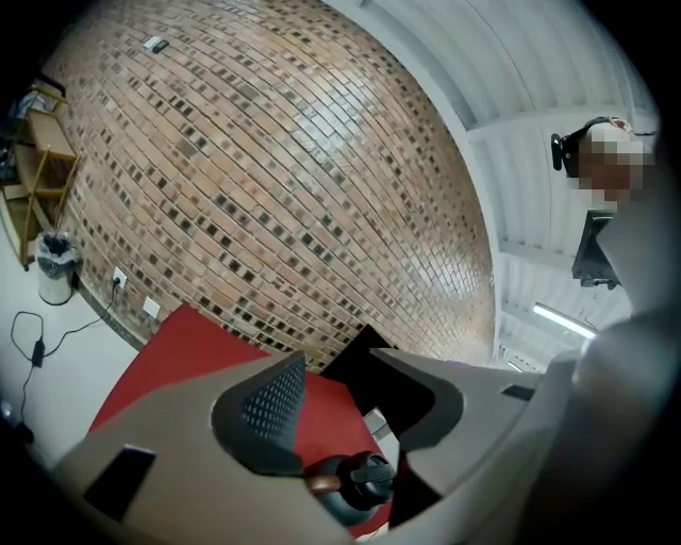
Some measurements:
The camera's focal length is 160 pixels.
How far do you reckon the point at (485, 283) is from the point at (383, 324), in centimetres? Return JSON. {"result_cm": 168.1}
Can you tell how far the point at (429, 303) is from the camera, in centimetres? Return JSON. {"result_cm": 119.6}
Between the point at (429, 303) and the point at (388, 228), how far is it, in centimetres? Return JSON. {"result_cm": 78.2}
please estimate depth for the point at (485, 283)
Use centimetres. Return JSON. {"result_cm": 160.2}
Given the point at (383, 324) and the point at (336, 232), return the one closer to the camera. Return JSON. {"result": "point at (336, 232)"}
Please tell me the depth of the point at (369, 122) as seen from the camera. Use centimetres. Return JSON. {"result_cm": 65.9}
